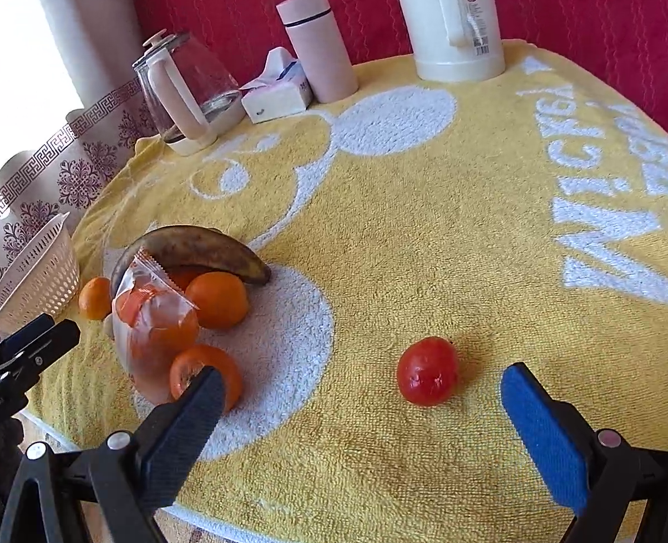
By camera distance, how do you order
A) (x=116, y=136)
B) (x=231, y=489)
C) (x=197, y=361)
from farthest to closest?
1. (x=116, y=136)
2. (x=197, y=361)
3. (x=231, y=489)

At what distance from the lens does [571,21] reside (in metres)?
0.465

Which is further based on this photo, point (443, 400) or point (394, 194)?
point (394, 194)

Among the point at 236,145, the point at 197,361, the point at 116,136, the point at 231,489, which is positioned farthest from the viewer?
the point at 116,136

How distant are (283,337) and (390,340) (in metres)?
0.063

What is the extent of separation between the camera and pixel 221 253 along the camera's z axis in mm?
211

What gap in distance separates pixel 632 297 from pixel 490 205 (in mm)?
110

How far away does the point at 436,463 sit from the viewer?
119 mm

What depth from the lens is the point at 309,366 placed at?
0.175 metres

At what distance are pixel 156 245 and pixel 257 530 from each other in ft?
0.571

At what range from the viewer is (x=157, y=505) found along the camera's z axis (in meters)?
0.059

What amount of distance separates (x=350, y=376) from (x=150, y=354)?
10.8 cm

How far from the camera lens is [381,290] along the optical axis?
19.1cm

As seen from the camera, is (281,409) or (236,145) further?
(236,145)

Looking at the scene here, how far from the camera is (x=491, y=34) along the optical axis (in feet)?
1.018

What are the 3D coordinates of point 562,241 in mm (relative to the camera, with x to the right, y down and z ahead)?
(131, -17, 164)

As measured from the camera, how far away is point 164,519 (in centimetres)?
13.2

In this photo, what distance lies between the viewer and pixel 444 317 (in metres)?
0.165

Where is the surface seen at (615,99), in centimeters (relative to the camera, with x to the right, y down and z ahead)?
(31.3, -19.7, 24.8)

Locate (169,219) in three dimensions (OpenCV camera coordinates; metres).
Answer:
(-0.189, -0.059, 0.356)

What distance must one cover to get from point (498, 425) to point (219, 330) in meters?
0.174

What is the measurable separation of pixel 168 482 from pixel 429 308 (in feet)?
0.472
